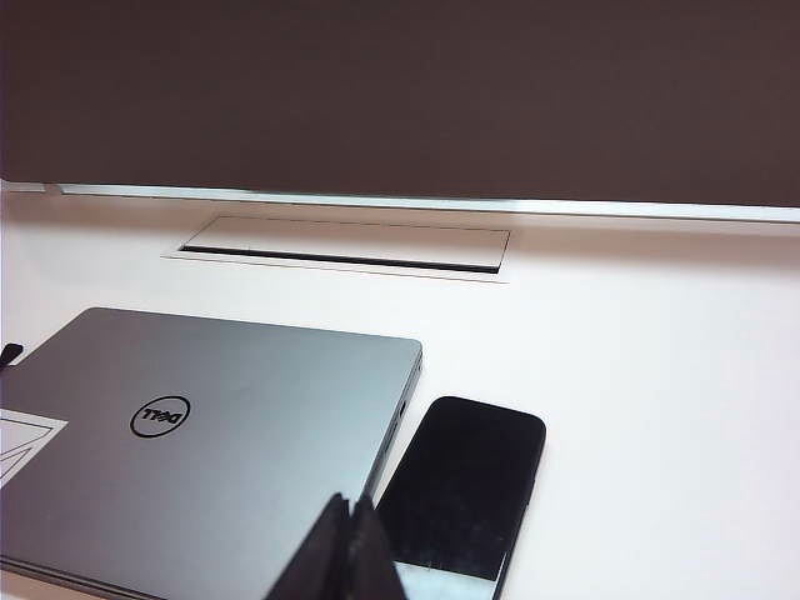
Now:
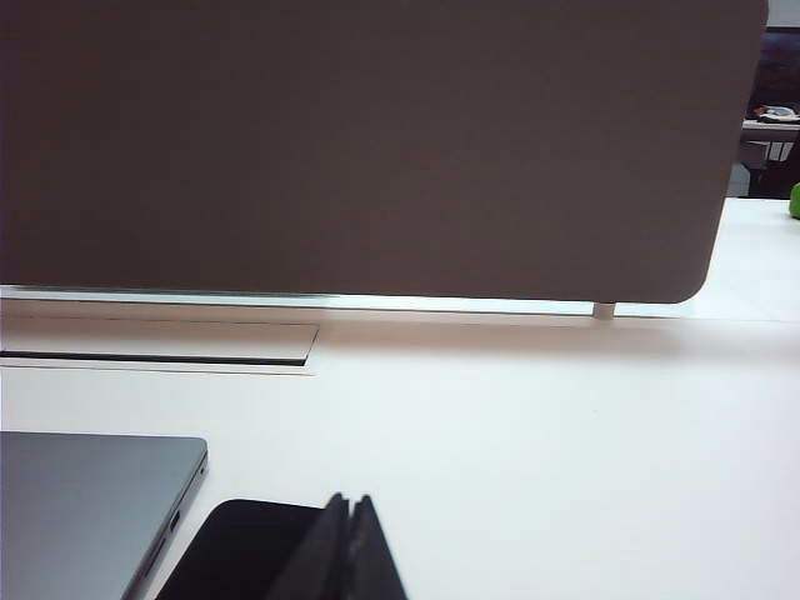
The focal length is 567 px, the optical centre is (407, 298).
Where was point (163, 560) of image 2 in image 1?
[396, 439]
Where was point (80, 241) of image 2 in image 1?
[295, 151]
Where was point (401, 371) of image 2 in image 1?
[594, 282]
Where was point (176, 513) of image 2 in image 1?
[403, 402]
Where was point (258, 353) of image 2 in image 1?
[452, 258]
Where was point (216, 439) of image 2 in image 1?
[425, 339]
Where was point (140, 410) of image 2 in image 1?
[360, 309]
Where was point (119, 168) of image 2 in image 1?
[326, 81]
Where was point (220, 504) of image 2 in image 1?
[437, 399]
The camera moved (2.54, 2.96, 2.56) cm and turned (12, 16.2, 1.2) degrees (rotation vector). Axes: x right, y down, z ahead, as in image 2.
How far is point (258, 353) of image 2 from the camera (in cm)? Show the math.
Same point in image 1: (452, 258)
Lens distortion: small
With the camera's turn undone = (452, 258) rotated by (-12, -16.2, -1.2) degrees = (290, 379)
Shift in x = 290 - 258 = 32 px
Pixels from centre = 290 - 407 = -117 px
Depth = (focal length × move right - pixels from centre × move ahead) / shift = (567 × 2.54 - (-117) × 2.56) / 32 = (1440.18 - (-299.52)) / 32 = 1739.7 / 32 = 54.4 cm
